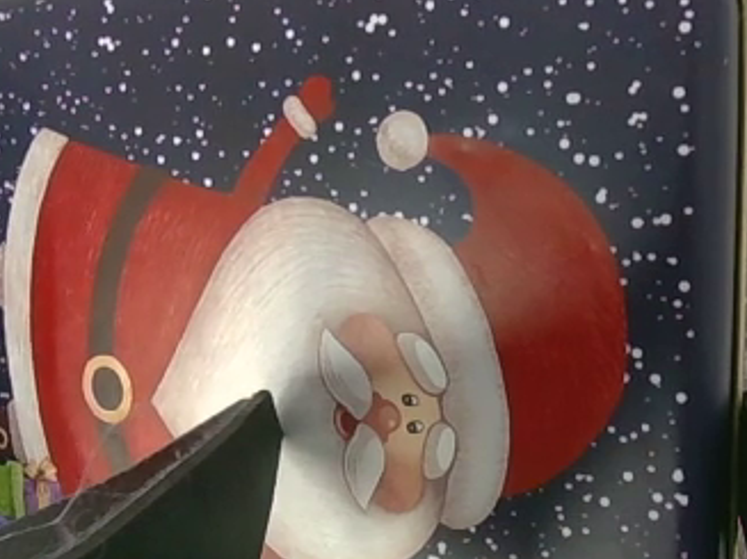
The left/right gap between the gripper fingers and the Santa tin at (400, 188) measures 0.6 in left.
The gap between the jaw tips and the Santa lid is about 1.0 in.
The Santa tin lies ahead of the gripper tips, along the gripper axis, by 0.9 in.
